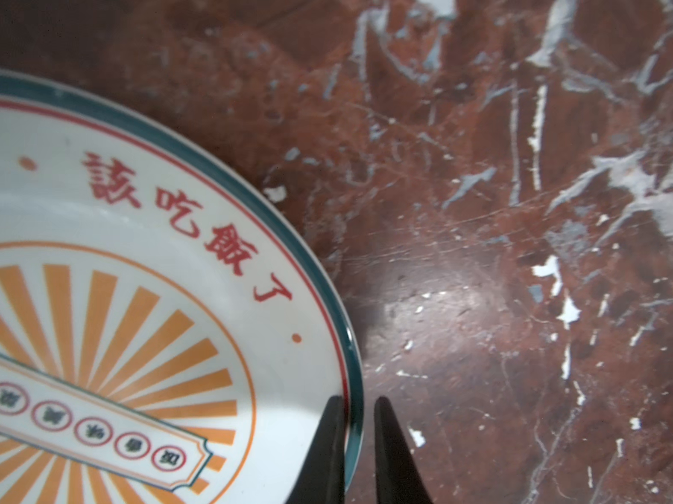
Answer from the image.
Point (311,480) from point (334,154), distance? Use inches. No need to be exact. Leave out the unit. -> 3
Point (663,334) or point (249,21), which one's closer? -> point (249,21)
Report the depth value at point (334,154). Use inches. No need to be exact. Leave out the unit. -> 4
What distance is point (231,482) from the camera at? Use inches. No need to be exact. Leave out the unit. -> 4
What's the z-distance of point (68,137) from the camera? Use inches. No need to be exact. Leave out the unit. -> 3
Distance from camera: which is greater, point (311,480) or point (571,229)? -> point (571,229)
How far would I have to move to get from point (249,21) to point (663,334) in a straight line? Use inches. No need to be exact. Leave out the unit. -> 8
